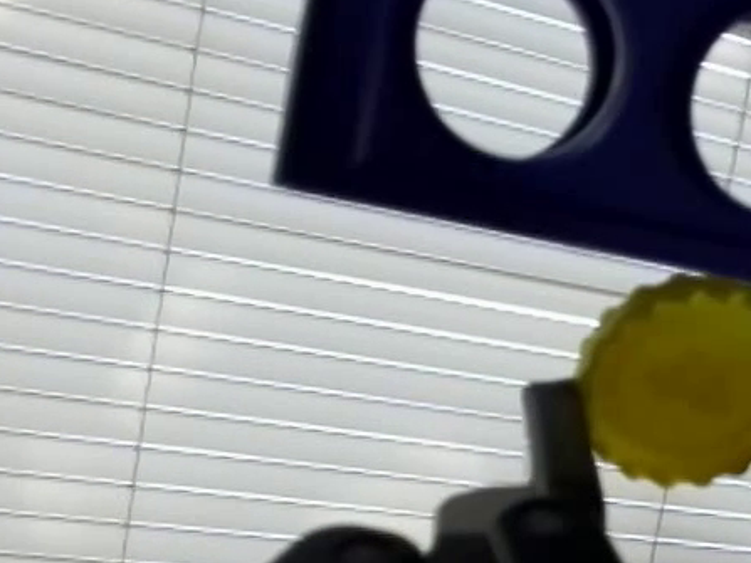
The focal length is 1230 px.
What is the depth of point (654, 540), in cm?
77.4
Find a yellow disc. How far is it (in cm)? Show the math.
Pixel: (696, 367)
Edge pixels: (662, 283), (723, 475)
Span in pixels = sqrt((723 - 662)^2 + (475 - 283)^2) = 201 px
Physical span: about 2.7 cm
Distance = focal length * physical span / span in pixels = 1230 * 2.7 / 201 = 16.5 cm
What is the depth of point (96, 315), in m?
0.649
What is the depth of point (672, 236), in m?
0.155
